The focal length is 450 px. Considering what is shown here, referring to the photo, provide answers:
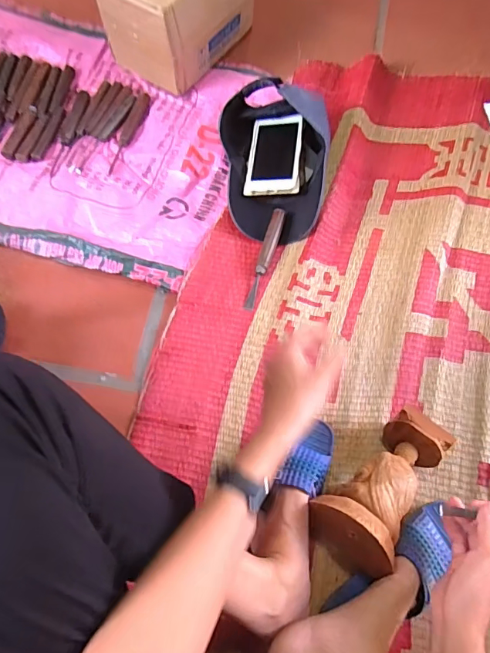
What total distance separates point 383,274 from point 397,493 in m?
0.337

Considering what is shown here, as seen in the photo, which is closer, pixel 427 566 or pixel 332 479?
pixel 427 566

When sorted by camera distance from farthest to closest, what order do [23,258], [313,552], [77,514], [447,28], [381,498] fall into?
[447,28], [23,258], [313,552], [381,498], [77,514]

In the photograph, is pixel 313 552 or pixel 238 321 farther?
pixel 238 321

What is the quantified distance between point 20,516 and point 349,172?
0.680 m

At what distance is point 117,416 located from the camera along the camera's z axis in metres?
0.631

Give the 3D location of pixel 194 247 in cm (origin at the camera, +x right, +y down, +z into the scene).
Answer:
(-8.0, -12.5, 72.8)

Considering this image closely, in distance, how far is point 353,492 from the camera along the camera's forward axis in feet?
1.663

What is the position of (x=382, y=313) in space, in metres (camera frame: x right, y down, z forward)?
(0.209, -0.020, 0.676)

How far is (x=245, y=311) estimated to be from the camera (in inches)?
27.13

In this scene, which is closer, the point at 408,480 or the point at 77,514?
the point at 77,514

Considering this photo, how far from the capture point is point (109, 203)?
2.534 feet

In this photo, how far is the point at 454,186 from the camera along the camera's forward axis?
0.741 metres

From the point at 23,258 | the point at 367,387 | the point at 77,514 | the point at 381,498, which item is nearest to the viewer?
the point at 77,514

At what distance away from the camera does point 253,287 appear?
0.701m

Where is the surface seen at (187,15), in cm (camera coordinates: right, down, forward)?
(-9.2, -50.1, 75.4)

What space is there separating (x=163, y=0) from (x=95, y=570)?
2.589 feet

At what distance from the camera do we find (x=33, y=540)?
28.1 centimetres

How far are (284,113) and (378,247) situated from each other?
0.276 metres

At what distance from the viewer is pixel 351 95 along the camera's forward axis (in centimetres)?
80.6

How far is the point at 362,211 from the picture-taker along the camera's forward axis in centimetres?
75.1

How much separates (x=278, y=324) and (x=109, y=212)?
0.345 meters

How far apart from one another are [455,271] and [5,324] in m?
0.693
